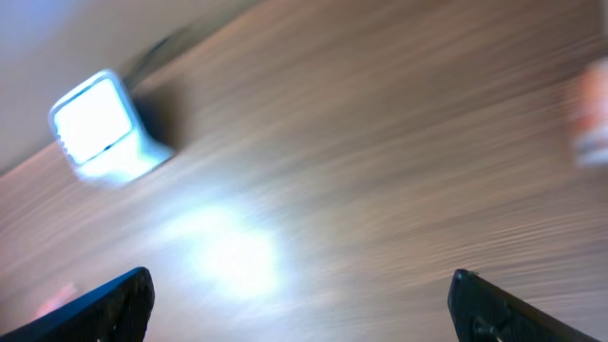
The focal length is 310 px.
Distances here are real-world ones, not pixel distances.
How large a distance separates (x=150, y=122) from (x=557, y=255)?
1.711ft

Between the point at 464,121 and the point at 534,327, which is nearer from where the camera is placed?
the point at 534,327

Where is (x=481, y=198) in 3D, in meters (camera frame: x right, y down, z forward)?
(0.167, 0.026, 0.284)

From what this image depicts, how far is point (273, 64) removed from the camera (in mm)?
394

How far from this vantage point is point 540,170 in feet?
0.879

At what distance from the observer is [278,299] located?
35.8 centimetres

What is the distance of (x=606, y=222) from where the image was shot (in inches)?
9.70

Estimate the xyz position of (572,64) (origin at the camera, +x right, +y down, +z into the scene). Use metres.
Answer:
(0.236, -0.093, 0.266)

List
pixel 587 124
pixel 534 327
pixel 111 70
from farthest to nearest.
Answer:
pixel 111 70, pixel 587 124, pixel 534 327

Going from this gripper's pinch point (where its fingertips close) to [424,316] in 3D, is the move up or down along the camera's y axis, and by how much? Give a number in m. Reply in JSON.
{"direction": "down", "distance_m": 0.106}

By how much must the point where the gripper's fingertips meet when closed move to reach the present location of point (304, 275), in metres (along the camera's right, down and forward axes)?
(0.004, 0.084, 0.253)

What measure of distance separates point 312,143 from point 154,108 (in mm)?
274

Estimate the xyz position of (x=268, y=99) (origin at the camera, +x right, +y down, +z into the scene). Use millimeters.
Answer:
(-41, -90, 391)

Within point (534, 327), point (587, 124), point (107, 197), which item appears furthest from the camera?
point (107, 197)

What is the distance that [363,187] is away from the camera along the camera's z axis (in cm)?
33.0

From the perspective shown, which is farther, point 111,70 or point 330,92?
point 111,70

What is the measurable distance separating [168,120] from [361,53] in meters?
0.295

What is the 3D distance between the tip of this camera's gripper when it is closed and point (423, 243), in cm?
24.1

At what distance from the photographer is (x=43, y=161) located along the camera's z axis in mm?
593

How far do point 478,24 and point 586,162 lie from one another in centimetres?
15.8

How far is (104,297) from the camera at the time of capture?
7.2 centimetres

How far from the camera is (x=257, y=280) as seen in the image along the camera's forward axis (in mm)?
372

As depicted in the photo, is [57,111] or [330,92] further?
[57,111]

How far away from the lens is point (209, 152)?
42.2cm

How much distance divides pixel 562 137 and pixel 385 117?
15.4cm

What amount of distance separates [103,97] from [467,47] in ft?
1.432

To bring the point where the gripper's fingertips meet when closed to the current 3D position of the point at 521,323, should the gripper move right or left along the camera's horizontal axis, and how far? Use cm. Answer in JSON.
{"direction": "right", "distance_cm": 4.7}
